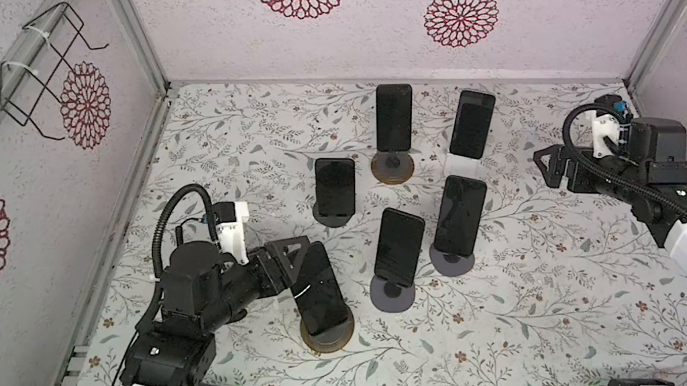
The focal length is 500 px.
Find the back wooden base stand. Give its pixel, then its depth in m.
(390, 167), 1.074 m
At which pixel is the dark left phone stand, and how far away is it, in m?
(327, 214), 0.961 m
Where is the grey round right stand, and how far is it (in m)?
(448, 263), 0.937 m
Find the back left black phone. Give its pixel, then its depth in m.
(393, 100), 0.964 m
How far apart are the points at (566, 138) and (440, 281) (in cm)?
38.9
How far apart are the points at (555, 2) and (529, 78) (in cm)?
22.3
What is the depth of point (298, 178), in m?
1.062
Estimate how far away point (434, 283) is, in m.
0.915
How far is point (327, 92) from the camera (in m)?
1.226
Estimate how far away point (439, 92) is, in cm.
123.1
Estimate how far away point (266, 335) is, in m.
0.854
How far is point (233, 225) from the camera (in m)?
0.703
